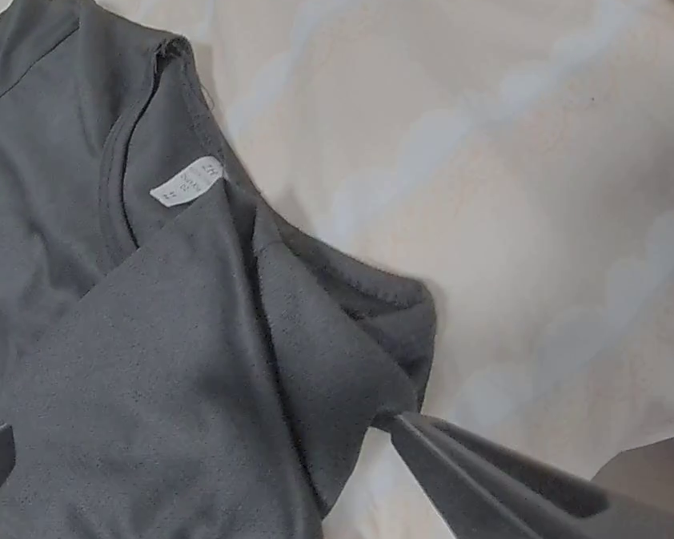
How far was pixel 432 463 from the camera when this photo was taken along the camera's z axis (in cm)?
8.9

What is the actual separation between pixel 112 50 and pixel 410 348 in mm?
229

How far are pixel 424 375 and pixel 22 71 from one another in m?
0.321

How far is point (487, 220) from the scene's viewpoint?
0.142 metres

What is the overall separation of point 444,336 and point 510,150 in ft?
0.222

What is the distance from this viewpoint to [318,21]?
0.535 feet

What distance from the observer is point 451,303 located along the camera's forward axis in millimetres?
138

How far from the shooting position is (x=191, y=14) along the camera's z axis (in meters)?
0.201

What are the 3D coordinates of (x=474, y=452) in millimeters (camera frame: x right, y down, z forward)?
(29, 36, 84)

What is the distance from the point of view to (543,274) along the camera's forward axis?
0.445 ft

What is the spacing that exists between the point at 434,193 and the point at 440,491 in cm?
9.2

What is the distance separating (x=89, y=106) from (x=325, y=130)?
0.441ft

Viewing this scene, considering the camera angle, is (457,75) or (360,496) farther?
(457,75)

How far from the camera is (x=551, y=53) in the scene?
154 mm

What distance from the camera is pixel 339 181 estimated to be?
0.151m

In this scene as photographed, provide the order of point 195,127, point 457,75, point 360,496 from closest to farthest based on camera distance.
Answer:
point 360,496
point 457,75
point 195,127

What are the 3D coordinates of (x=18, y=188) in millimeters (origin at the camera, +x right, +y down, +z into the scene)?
(-177, -44, 185)

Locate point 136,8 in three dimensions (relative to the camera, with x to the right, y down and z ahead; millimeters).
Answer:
(-124, -177, 222)

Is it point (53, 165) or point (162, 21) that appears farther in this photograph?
point (162, 21)

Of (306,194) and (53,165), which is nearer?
(306,194)

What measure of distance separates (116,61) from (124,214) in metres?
0.111

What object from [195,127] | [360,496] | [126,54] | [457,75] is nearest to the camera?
[360,496]

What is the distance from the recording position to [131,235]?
15.7 centimetres
